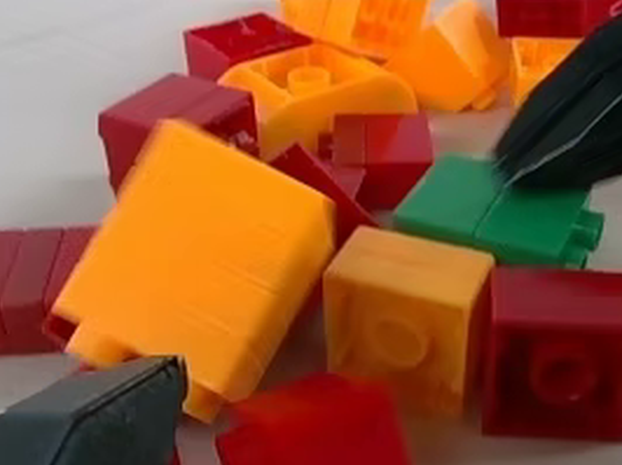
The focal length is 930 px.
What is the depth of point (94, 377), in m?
0.091
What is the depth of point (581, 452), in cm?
19.1
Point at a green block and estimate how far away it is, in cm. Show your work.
Position in the image: (501, 213)
Edge pixels: (417, 186), (598, 244)
Span in the image = sqrt((598 - 417)**2 + (244 - 186)**2) = 190 px
Real span ~ 4.3 cm
Depth = focal length * real span / span in the image = 930 * 4.3 / 190 = 21.0 cm
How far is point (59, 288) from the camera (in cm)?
19.5
